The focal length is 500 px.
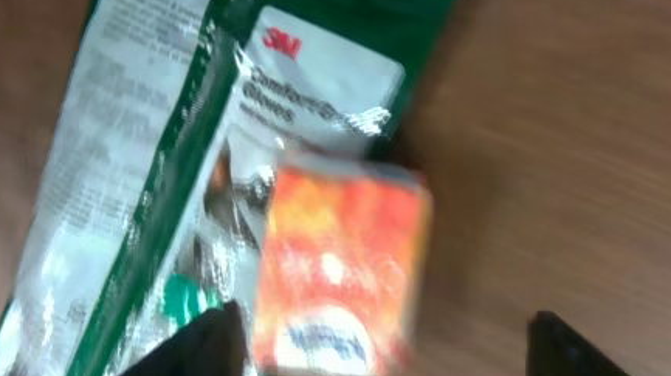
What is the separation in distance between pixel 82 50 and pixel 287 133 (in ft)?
0.325

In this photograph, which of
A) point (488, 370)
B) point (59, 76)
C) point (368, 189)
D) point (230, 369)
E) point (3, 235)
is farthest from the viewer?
point (3, 235)

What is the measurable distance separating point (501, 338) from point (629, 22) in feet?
0.401

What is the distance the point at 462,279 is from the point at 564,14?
0.339 ft

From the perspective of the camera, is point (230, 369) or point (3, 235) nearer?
point (230, 369)

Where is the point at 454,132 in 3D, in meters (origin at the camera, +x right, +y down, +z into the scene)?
(0.045, -0.021, 0.185)

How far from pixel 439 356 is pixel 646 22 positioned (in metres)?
0.143

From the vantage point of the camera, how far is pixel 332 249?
0.171 metres

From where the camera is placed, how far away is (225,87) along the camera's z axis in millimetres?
201

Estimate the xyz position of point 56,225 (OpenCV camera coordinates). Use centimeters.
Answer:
(-12.1, 1.6, 23.0)

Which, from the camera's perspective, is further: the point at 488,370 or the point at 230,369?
the point at 488,370

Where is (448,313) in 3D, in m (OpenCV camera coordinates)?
(0.044, 0.048, 0.194)

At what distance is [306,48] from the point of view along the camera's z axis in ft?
0.615

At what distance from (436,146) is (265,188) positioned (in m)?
0.068

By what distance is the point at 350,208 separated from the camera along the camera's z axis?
169mm

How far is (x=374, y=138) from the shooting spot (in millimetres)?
187

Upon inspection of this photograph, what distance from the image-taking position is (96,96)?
0.716 feet

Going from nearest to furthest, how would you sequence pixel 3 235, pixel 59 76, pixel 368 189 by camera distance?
pixel 368 189
pixel 59 76
pixel 3 235

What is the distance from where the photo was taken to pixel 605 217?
17.1 cm

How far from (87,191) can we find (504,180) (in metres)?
0.174

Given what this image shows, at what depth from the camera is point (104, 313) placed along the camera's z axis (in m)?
0.228

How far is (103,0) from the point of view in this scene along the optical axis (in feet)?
0.695
